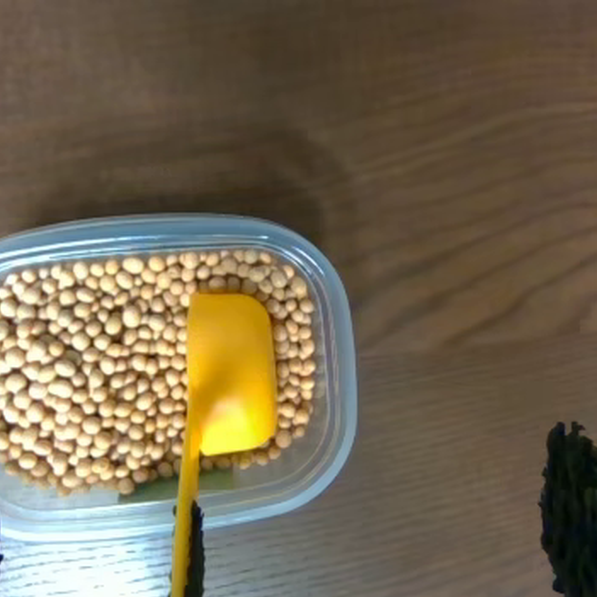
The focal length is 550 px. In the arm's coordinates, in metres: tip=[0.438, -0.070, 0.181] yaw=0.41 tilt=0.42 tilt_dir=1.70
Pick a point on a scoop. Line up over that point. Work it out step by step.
Scoop: at (228, 341)
Spot straight below the gripper: (211, 388)
Offset right in the picture ≈ 0.007 m
Offset up in the picture ≈ 0.018 m
Picture right, in the arm's axes = (cos(yaw), sin(yaw)) = (cos(0.41), sin(0.41)) = (0.917, 0.399)
Picture up, in the arm's axes = (-sin(yaw), cos(yaw)) = (-0.399, 0.917)
Move = offset right × picture right + offset up × picture up = 0.007 × (0.917, 0.399) + 0.018 × (-0.399, 0.917) = (-0.001, 0.019) m
Target = tip + move = (0.438, -0.070) + (-0.001, 0.019) = (0.437, -0.051) m
Length of the move = √((-0.001)² + 0.019²) = 0.019 m
Lined up to begin with (within 0.02 m)? 0.019 < 0.02, so yes
